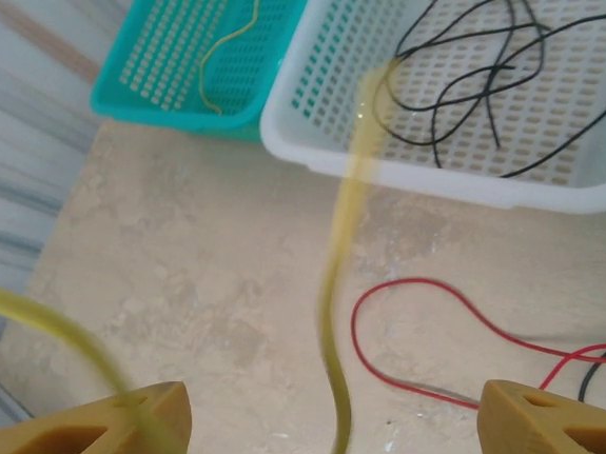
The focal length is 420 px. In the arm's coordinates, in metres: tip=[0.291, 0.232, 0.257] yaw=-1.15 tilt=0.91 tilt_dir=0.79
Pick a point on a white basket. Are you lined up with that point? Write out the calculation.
White basket: at (346, 37)
Spot straight below the gripper: (479, 403)
Error right in the picture ≈ -0.066 m
Error up in the picture ≈ 0.303 m
Picture right, in the arm's axes = (cos(yaw), sin(yaw)) = (cos(-1.15), sin(-1.15)) = (0.408, -0.913)
Picture up, in the arm's axes = (-sin(yaw), cos(yaw)) = (0.913, 0.408)
Move = error right × picture right + error up × picture up = -0.066 × (0.408, -0.913) + 0.303 × (0.913, 0.408) = (0.250, 0.184) m
Target = tip + move = (0.291, 0.232) + (0.250, 0.184) = (0.541, 0.416) m
Length of the move = √(0.250² + 0.184²) = 0.310 m
Lined up (within 0.02 m)? 0.310 ≥ 0.02, so no
